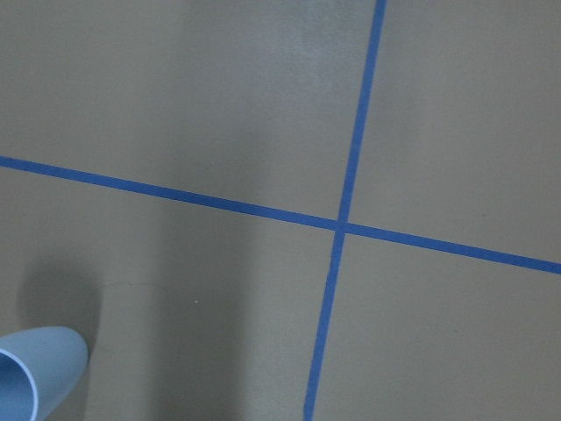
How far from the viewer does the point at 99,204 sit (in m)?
0.392

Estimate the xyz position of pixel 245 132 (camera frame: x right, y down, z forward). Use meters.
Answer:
(-0.034, -0.074, 0.391)

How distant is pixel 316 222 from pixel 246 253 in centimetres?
7.2

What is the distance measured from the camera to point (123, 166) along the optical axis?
393 mm

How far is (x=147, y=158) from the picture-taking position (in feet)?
1.288

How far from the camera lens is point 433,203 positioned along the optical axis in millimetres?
385

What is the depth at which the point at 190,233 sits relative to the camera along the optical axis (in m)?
0.389

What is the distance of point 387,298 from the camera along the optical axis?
382 millimetres

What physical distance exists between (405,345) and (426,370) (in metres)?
0.031

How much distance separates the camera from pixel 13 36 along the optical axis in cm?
40.0

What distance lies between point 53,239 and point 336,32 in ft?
1.114

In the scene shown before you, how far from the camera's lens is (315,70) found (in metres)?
0.392

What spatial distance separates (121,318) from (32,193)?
150mm

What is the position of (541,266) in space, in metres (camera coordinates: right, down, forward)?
(0.245, 0.054, 0.379)

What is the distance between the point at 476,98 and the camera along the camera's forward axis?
0.386 meters

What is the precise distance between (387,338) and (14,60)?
17.83 inches

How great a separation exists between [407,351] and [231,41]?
341 mm

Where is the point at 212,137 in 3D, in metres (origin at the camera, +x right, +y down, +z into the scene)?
(-0.066, -0.070, 0.392)
